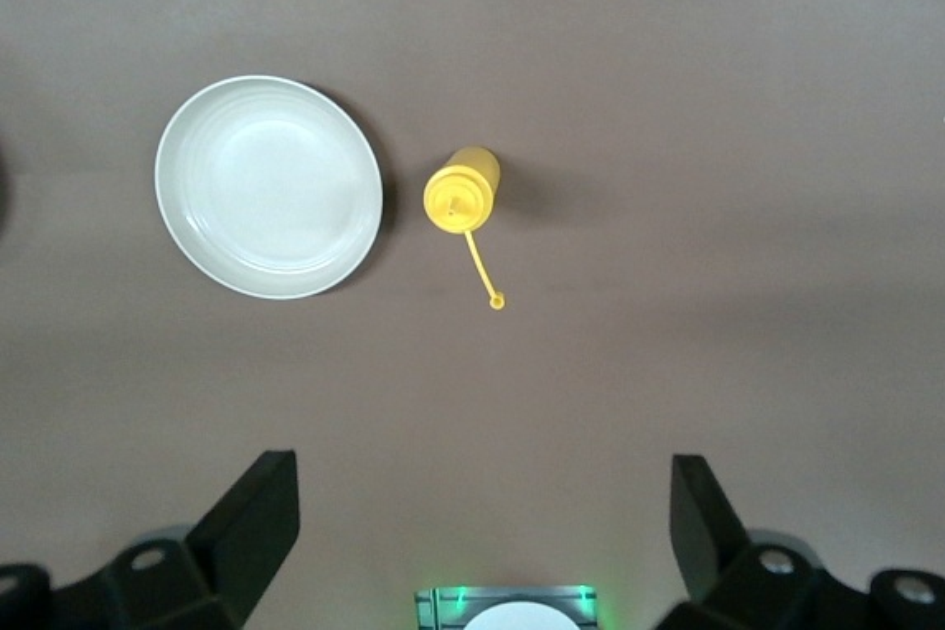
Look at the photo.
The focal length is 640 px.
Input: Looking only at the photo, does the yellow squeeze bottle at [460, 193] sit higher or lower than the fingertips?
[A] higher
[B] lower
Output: A
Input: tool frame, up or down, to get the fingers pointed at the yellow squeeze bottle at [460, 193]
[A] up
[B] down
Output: A
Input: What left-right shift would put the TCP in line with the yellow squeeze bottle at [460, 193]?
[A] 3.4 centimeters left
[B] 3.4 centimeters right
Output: A
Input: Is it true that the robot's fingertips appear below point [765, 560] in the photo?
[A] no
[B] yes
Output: A
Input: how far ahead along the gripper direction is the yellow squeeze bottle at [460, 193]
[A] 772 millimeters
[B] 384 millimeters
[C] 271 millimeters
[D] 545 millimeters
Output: C
